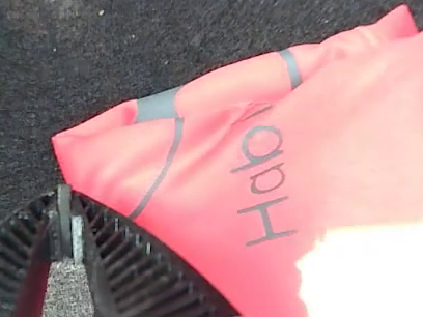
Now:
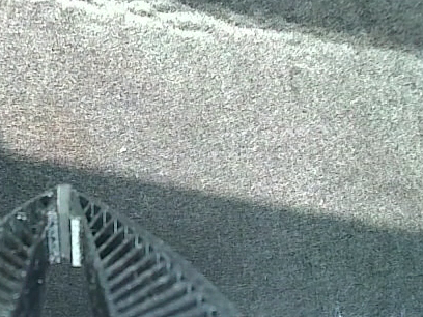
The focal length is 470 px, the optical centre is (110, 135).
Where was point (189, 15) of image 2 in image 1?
hidden
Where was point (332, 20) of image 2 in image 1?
hidden
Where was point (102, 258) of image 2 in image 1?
on the gripper
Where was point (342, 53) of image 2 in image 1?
hidden
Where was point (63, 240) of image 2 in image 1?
moved
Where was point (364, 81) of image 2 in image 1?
hidden
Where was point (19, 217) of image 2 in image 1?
on the gripper
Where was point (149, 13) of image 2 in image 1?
out of view
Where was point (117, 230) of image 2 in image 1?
on the gripper
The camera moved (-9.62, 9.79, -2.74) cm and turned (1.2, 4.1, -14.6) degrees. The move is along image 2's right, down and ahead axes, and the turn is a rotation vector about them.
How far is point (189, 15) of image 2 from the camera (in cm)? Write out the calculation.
In image 1: hidden, so can't triangulate
Depth ≈ 19.4 cm
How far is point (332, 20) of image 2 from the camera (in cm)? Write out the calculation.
In image 1: hidden, so can't triangulate
Depth ≈ 19.5 cm
